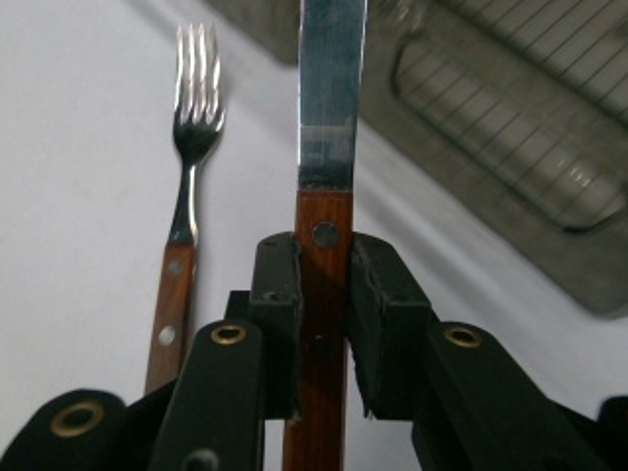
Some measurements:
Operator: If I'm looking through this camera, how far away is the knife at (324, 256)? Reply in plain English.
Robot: The depth of the knife at (324, 256) is 89 millimeters.
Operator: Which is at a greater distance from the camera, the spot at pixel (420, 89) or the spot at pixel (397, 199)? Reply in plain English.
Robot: Seen from the camera, of the spot at pixel (420, 89) and the spot at pixel (397, 199) the further one is the spot at pixel (397, 199).
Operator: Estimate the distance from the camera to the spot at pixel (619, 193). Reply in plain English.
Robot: Looking through the camera, the spot at pixel (619, 193) is about 120 millimeters away.
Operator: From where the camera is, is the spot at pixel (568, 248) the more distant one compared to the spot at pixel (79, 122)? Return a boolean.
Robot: false
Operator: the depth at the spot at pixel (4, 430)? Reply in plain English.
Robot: Along the camera's viewing axis, the spot at pixel (4, 430) is 151 millimeters out.
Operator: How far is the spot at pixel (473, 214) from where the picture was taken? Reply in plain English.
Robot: Measured from the camera, the spot at pixel (473, 214) is 181 millimeters away.
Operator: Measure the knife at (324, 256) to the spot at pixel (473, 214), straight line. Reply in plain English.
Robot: The Euclidean distance from the knife at (324, 256) to the spot at pixel (473, 214) measures 112 millimeters.
